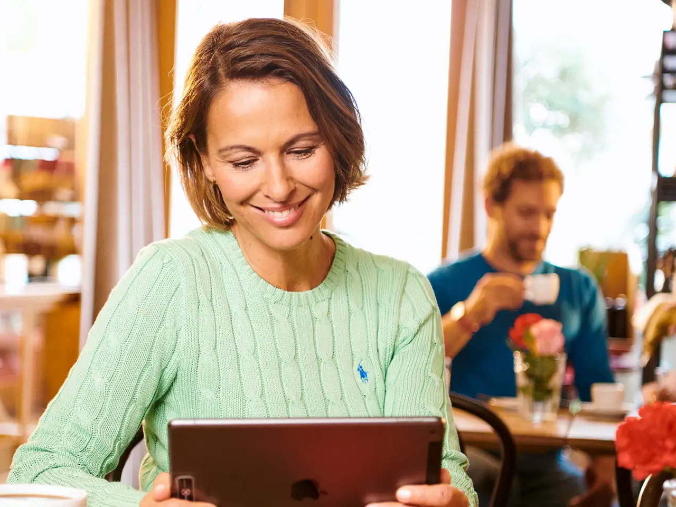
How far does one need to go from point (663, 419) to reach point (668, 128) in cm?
401

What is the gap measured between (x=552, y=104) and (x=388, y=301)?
4.66 meters

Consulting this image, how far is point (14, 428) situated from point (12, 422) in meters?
0.04

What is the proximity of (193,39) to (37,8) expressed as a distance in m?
4.51

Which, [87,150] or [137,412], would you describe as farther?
[87,150]

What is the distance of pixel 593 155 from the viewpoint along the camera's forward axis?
5.79m

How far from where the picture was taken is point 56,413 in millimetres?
1233

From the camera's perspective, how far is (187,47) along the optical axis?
2.25 m

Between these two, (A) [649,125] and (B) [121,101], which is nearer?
(B) [121,101]

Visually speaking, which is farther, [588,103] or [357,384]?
[588,103]

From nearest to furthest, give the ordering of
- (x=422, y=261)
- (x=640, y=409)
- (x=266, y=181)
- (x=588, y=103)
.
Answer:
(x=640, y=409)
(x=266, y=181)
(x=422, y=261)
(x=588, y=103)

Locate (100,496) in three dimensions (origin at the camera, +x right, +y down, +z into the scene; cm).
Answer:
(-27, 28, 116)

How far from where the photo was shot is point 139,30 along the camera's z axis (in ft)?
7.74

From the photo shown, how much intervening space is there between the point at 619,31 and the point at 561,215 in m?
1.04

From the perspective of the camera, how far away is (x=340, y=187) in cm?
147

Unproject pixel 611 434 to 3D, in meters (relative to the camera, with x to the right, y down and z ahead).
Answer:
(0.54, 0.36, 2.09)

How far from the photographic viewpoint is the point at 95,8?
2464 millimetres

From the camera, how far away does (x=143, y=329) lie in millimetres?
1300

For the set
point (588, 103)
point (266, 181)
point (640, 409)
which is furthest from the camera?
point (588, 103)

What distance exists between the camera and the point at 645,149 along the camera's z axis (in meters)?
5.78

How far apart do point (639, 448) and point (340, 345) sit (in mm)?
460

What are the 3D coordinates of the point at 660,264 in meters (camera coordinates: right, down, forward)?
(1.28, 0.05, 4.16)

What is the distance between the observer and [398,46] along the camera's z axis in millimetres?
2701
